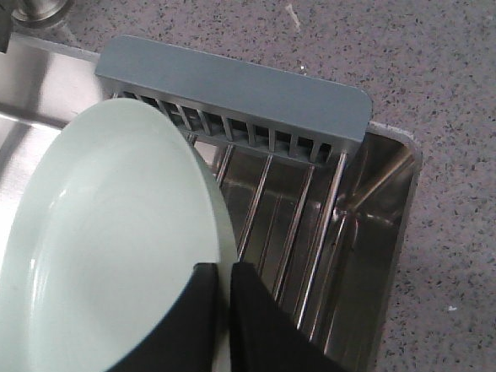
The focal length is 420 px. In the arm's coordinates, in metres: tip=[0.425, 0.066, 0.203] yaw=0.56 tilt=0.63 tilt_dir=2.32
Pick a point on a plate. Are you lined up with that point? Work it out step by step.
Plate: at (121, 202)
Spot straight below the gripper: (227, 290)
Error right in the image ≈ -0.053 m
Error up in the image ≈ 0.037 m
Image right, in the arm's axes = (cos(yaw), sin(yaw)) = (cos(0.56), sin(0.56)) = (0.847, 0.531)
Image up, in the arm's axes = (-sin(yaw), cos(yaw)) = (-0.531, 0.847)
Move = error right * image right + error up * image up = -0.053 * (0.847, 0.531) + 0.037 * (-0.531, 0.847) = (-0.065, 0.003) m
New position = tip + move = (0.425, 0.066) + (-0.065, 0.003) = (0.360, 0.069) m
Distance to move = sqrt((-0.065)^2 + 0.003^2) = 0.065 m
Lined up (within 0.02 m)? 0.065 >= 0.02, so no
